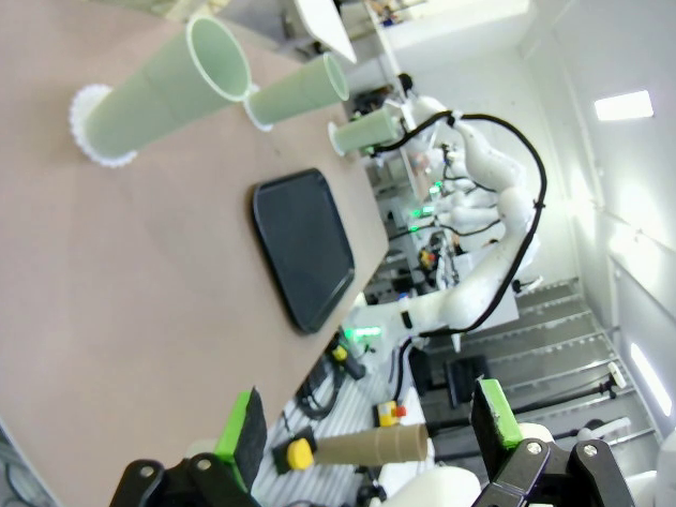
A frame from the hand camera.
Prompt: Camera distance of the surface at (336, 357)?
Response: 100.4 cm

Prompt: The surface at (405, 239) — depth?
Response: 253.7 cm

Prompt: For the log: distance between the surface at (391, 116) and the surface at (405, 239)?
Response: 158.0 cm

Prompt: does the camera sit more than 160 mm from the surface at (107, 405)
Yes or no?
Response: yes

